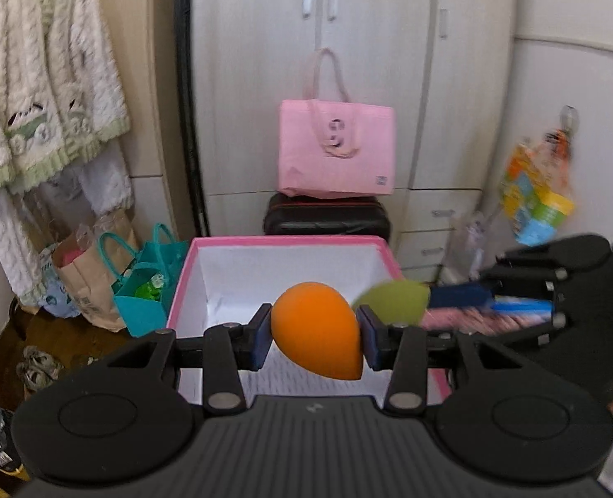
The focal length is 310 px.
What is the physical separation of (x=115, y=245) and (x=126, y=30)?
2.304 ft

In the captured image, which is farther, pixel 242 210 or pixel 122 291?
pixel 242 210

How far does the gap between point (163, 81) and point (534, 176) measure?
1192 mm

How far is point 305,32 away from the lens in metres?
0.69

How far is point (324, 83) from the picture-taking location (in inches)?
30.94

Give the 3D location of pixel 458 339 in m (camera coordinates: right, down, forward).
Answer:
(0.050, 0.030, 0.090)

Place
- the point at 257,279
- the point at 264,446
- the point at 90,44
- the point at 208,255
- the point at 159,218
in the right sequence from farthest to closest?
the point at 159,218
the point at 90,44
the point at 257,279
the point at 208,255
the point at 264,446

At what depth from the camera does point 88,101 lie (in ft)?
2.10

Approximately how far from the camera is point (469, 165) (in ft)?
3.30

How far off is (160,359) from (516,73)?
48.95 inches

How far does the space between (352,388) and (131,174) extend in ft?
3.42

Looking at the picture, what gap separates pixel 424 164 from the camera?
98.2 cm

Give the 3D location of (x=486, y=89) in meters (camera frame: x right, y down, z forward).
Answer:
(0.618, -0.546, 0.829)

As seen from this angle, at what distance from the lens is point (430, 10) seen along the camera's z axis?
0.66m

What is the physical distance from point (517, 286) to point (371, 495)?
18.0 cm

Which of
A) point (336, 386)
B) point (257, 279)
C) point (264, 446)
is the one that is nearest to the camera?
point (264, 446)

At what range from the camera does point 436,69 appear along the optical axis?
784 mm

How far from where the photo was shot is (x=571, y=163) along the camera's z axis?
0.60m

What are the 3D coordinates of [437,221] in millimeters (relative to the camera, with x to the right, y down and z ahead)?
(516, -109, 1145)

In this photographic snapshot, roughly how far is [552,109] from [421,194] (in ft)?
1.90

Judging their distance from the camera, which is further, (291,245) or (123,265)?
(123,265)

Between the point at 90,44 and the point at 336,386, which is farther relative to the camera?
the point at 90,44

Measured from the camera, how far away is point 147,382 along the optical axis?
64 millimetres
